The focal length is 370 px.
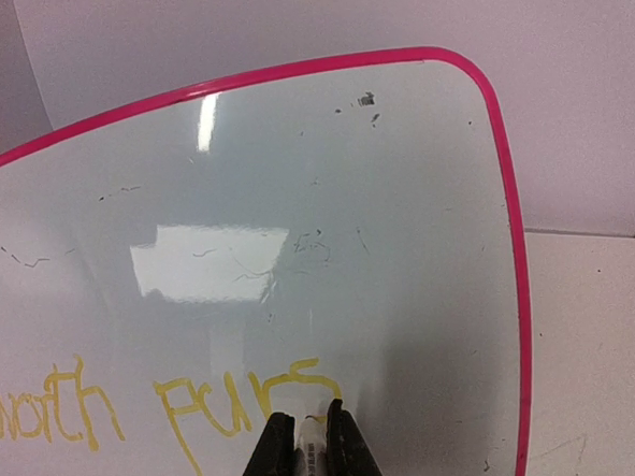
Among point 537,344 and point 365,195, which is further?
point 537,344

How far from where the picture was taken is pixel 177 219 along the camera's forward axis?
5.23 inches

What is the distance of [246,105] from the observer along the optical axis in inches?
5.12

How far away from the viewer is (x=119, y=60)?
0.543 meters

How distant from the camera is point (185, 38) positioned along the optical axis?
0.487 meters

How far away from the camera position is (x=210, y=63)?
0.505 metres

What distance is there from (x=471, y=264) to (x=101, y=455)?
18.3 centimetres

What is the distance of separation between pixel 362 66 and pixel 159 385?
0.148 metres

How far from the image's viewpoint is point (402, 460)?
0.129m

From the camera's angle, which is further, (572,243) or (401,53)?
(572,243)

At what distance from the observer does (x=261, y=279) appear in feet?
0.432

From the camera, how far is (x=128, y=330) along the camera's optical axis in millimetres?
134

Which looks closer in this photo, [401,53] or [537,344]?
[401,53]

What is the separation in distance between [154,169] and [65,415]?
0.412 ft

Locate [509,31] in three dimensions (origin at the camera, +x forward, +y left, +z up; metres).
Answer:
(0.353, -0.229, 0.244)

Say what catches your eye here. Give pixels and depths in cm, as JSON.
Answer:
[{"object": "white marker", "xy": [313, 463], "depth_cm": 7.4}, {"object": "board", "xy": [348, 198], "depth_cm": 13.0}]

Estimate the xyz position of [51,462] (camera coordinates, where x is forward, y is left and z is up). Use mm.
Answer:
(135, 140, -118)

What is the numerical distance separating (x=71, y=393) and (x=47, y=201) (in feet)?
0.293
